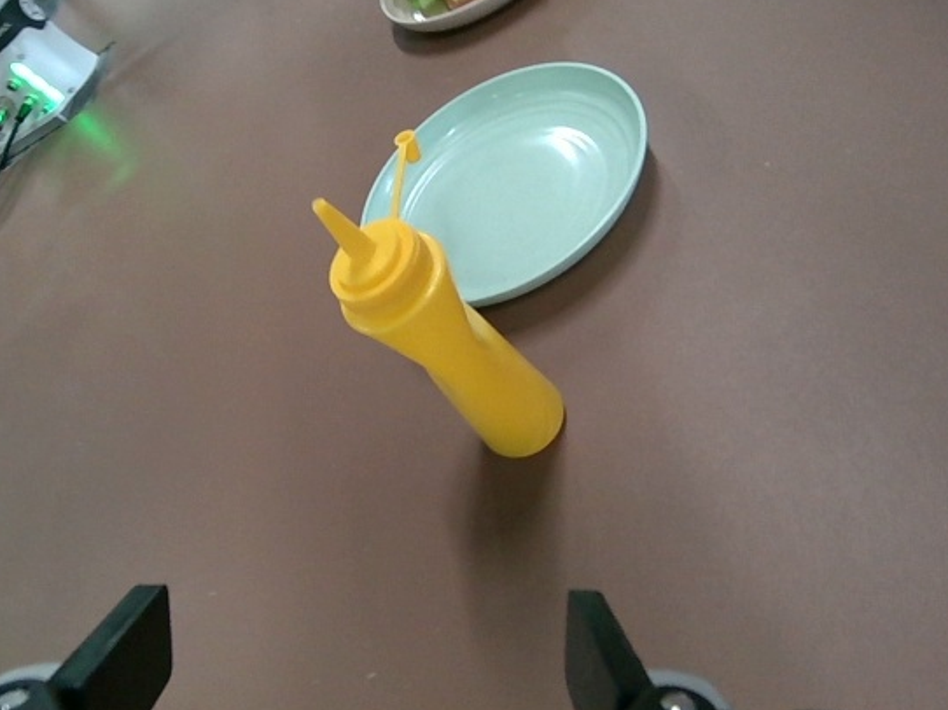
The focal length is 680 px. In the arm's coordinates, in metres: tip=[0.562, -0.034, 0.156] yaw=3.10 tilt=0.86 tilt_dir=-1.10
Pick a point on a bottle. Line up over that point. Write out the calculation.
Bottle: pixel (392, 285)
Going straight down, the gripper lands at: (584, 690)
Offset right in the image ≈ -0.003 m
Offset up in the image ≈ 0.111 m
Image right, in the arm's axes = (cos(yaw), sin(yaw)) = (cos(3.10), sin(3.10)) = (-0.999, 0.042)
Image up, in the arm's axes = (-sin(yaw), cos(yaw)) = (-0.042, -0.999)
Move = offset right × image right + offset up × image up = -0.003 × (-0.999, 0.042) + 0.111 × (-0.042, -0.999) = (-0.002, -0.111) m
New position = tip + move = (0.562, -0.034) + (-0.002, -0.111) = (0.560, -0.145) m
Distance to move = √((-0.002)² + (-0.111)²) = 0.111 m
Lined up before moving (within 0.02 m)? 0.111 ≥ 0.02, so no
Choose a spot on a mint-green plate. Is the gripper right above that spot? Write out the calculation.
Mint-green plate: pixel (525, 175)
Going straight down, the gripper lands at: (584, 690)
Offset right in the image ≈ 0.009 m (measured in the arm's xy plane; from this camera angle, the point appears left of the landing spot)
Offset up in the image ≈ 0.307 m
Image right, in the arm's axes = (cos(yaw), sin(yaw)) = (cos(3.10), sin(3.10)) = (-0.999, 0.042)
Image up, in the arm's axes = (-sin(yaw), cos(yaw)) = (-0.042, -0.999)
Move = offset right × image right + offset up × image up = 0.009 × (-0.999, 0.042) + 0.307 × (-0.042, -0.999) = (-0.022, -0.306) m
New position = tip + move = (0.562, -0.034) + (-0.022, -0.306) = (0.540, -0.340) m
Distance to move = √((-0.022)² + (-0.306)²) = 0.307 m
Lined up (within 0.02 m)? 0.307 ≥ 0.02, so no
